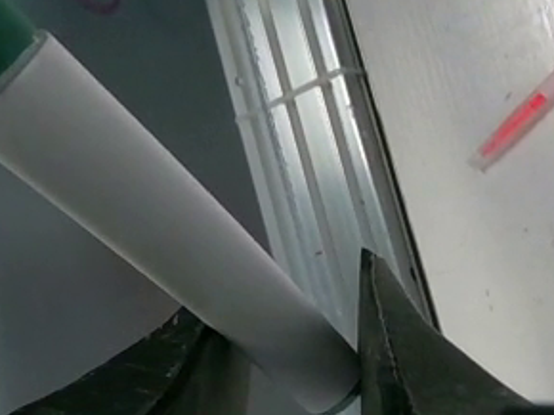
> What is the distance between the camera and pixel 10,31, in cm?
I'd say 7.7 cm.
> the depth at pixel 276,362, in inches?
Maybe 4.7 in.
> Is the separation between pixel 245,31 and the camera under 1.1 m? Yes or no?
yes
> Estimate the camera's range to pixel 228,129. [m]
0.505 m or so.
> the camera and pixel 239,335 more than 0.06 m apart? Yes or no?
yes
